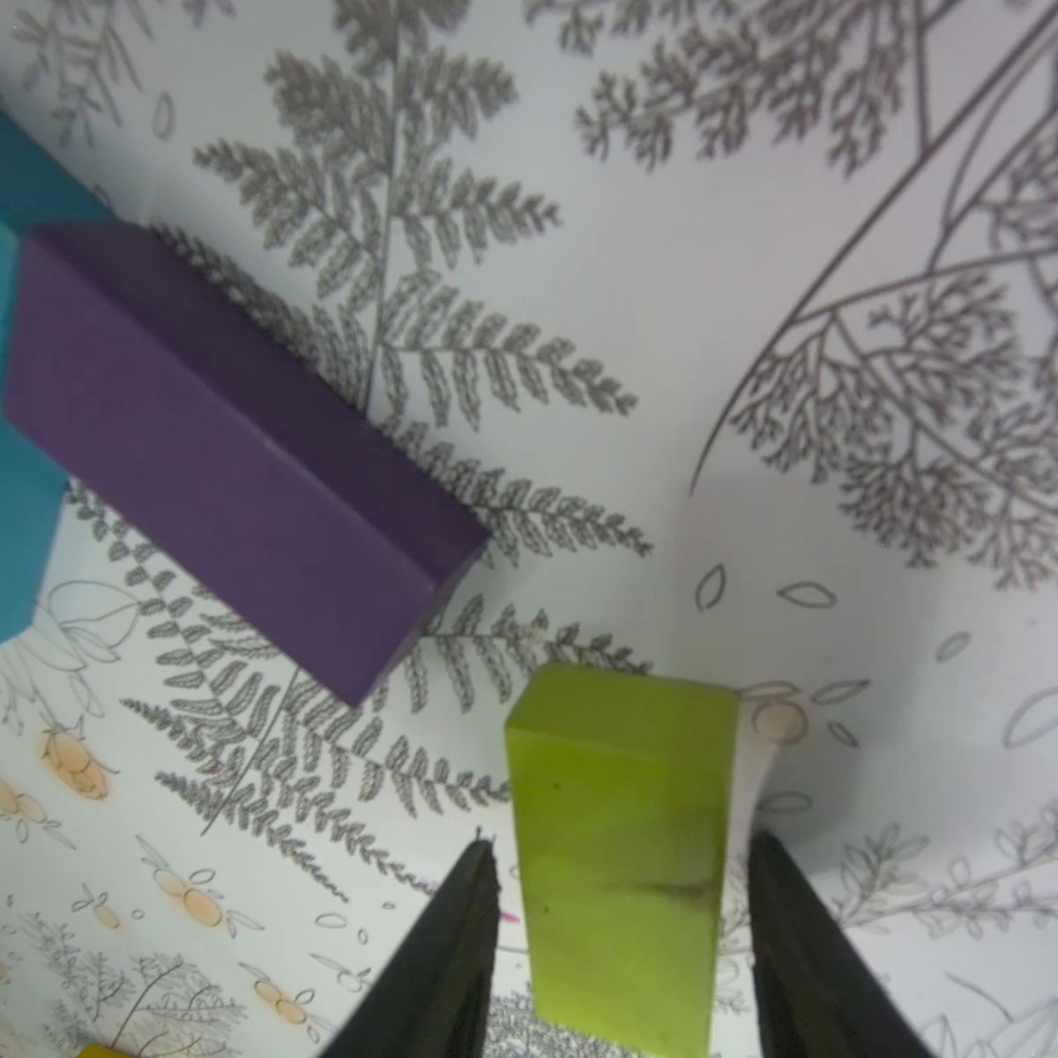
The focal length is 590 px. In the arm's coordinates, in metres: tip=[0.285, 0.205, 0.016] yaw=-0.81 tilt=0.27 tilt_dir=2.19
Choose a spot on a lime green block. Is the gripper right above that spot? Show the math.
Lime green block: at (621, 747)
Spot straight below the gripper: (618, 871)
Offset right in the picture ≈ 0.001 m
Offset up in the picture ≈ 0.029 m
Picture right, in the arm's axes = (cos(yaw), sin(yaw)) = (cos(-0.81), sin(-0.81)) = (0.689, -0.724)
Picture up, in the arm's axes = (-sin(yaw), cos(yaw)) = (0.724, 0.689)
Move = offset right × picture right + offset up × picture up = 0.001 × (0.689, -0.724) + 0.029 × (0.724, 0.689) = (0.022, 0.019) m
Target = tip + move = (0.285, 0.205) + (0.022, 0.019) = (0.307, 0.224) m
Length of the move = √(0.022² + 0.019²) = 0.029 m
Lined up (within 0.02 m)? 0.029 ≥ 0.02, so no
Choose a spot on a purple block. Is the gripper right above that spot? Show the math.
Purple block: at (151, 387)
Spot straight below the gripper: (618, 871)
Offset right in the picture ≈ -0.055 m
Offset up in the picture ≈ 0.071 m
Picture right, in the arm's axes = (cos(yaw), sin(yaw)) = (cos(-0.81), sin(-0.81)) = (0.689, -0.724)
Picture up, in the arm's axes = (-sin(yaw), cos(yaw)) = (0.724, 0.689)
Move = offset right × picture right + offset up × picture up = -0.055 × (0.689, -0.724) + 0.071 × (0.724, 0.689) = (0.014, 0.089) m
Target = tip + move = (0.285, 0.205) + (0.014, 0.089) = (0.299, 0.294) m
Length of the move = √(0.014² + 0.089²) = 0.090 m
Lined up (within 0.02 m)? 0.090 ≥ 0.02, so no
